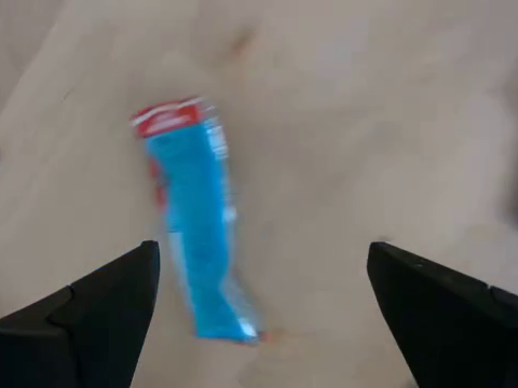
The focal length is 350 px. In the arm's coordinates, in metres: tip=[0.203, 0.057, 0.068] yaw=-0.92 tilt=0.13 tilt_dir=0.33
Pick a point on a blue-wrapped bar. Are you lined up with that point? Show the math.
Blue-wrapped bar: at (199, 220)
Spot straight below the gripper: (245, 195)
Offset right in the image ≈ -0.023 m
Offset up in the image ≈ -0.007 m
Image right, in the arm's axes = (cos(yaw), sin(yaw)) = (cos(-0.92), sin(-0.92)) = (0.606, -0.796)
Image up, in the arm's axes = (-sin(yaw), cos(yaw)) = (0.796, 0.606)
Move = offset right × image right + offset up × image up = -0.023 × (0.606, -0.796) + (-0.007) × (0.796, 0.606) = (-0.020, 0.014) m
New position = tip + move = (0.203, 0.057) + (-0.020, 0.014) = (0.183, 0.071) m
Length of the move = √((-0.020)² + 0.014²) = 0.024 m
Lined up (within 0.02 m)? 0.024 ≥ 0.02, so no
